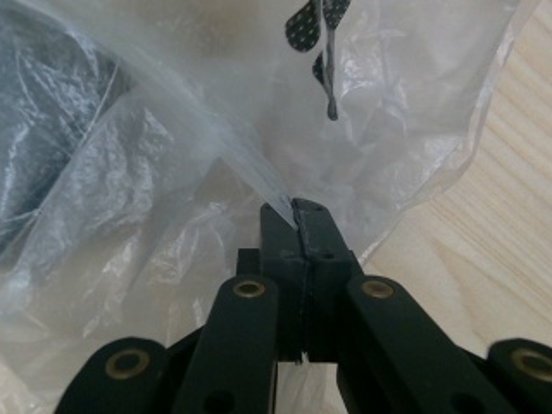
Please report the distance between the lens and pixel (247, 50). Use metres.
0.126 m
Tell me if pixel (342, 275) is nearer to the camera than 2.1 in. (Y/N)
N
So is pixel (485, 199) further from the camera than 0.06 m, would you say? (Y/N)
Y
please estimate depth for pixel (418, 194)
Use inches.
5.1 in
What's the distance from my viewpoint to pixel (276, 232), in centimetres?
9.1 cm
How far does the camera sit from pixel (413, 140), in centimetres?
13.1 cm
